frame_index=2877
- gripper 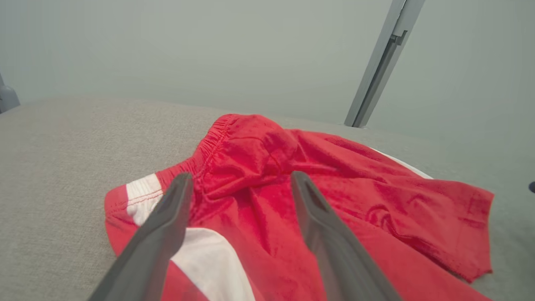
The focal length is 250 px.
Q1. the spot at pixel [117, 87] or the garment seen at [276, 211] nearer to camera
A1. garment seen at [276, 211]

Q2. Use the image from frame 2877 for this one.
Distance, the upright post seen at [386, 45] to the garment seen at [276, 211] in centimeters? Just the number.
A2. 60.6

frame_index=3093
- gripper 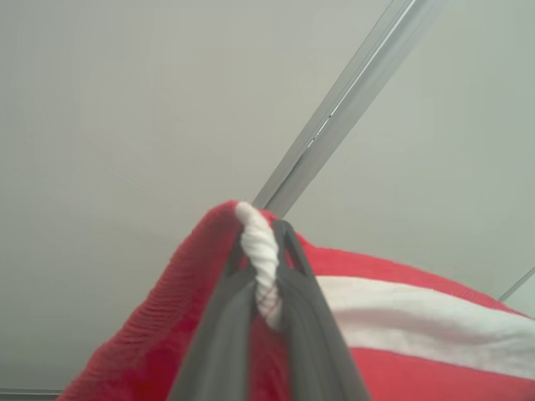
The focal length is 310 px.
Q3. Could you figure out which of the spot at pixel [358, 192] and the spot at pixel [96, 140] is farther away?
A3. spot at pixel [358, 192]

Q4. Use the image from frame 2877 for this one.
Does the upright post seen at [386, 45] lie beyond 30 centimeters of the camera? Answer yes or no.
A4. yes

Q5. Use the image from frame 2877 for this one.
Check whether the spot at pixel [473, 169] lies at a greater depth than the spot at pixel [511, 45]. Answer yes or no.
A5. no

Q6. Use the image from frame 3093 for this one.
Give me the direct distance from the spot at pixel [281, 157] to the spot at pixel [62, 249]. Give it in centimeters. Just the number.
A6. 33.8

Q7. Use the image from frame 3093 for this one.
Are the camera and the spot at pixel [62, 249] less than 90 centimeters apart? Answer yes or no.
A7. yes

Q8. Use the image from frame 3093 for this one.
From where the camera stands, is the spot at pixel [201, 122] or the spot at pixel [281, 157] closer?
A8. spot at pixel [201, 122]

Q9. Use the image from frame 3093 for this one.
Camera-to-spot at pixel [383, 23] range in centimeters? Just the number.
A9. 41.2

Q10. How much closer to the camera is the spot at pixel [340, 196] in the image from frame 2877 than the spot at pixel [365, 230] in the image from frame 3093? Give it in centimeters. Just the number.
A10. 40.1

